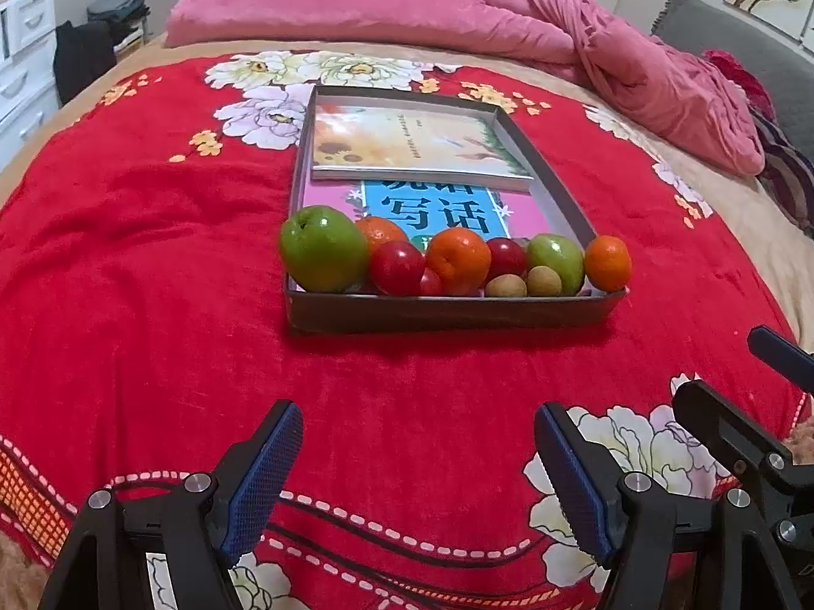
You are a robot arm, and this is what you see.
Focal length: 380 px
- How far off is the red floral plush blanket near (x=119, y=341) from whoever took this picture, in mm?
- Roughly 169 mm.
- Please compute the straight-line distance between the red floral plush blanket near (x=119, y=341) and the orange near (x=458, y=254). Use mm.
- Roughly 211 mm.
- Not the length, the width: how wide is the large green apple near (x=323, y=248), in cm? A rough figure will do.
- Roughly 4 cm.
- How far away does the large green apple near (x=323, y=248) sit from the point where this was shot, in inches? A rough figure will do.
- Roughly 7 in.
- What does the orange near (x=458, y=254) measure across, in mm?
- Roughly 35 mm.
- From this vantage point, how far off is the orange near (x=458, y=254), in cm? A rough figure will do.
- Roughly 21 cm.
